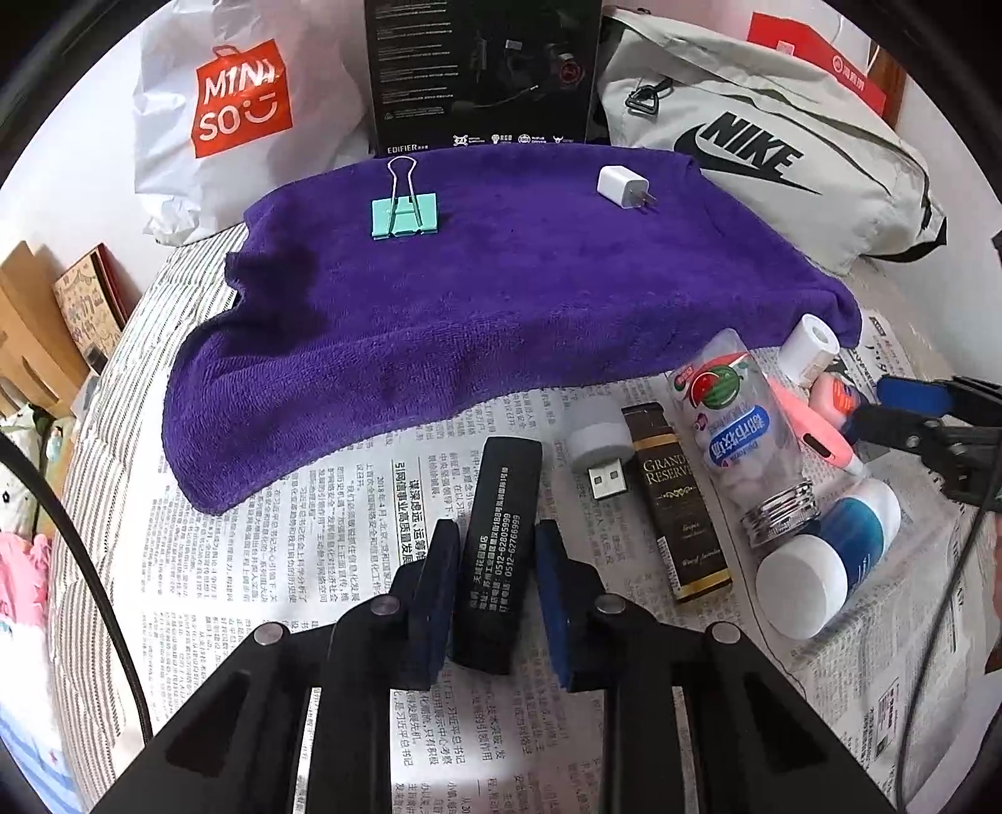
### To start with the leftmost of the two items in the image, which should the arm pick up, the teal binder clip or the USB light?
The teal binder clip

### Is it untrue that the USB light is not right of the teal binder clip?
Yes

